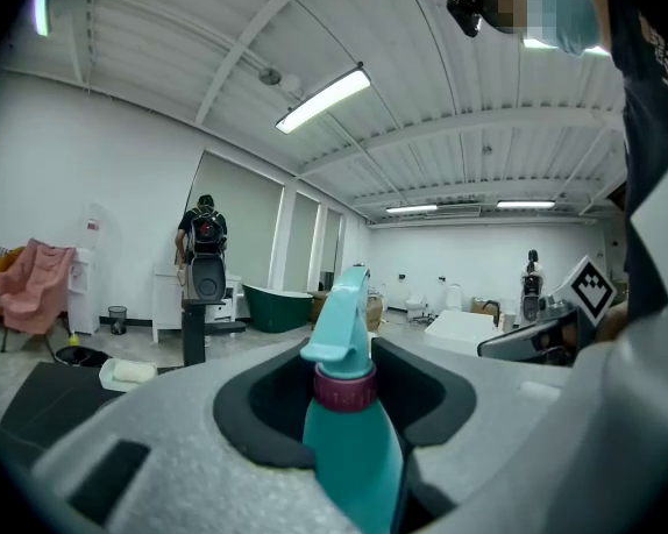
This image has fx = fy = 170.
Question: What depth would a depth sensor at the camera report for the point at (339, 226)? Reply in plain English.
Answer: The range from the camera to the point at (339, 226) is 15.2 ft.

Question: What's the 3D distance the point at (483, 251) to the point at (247, 240)? Reply in plain English.
Answer: Going straight from the point at (483, 251) to the point at (247, 240) covers 17.3 ft.

Question: Please report the distance between the lens and the point at (256, 143). Reply in plain English.
Answer: The camera is separated from the point at (256, 143) by 7.8 ft.

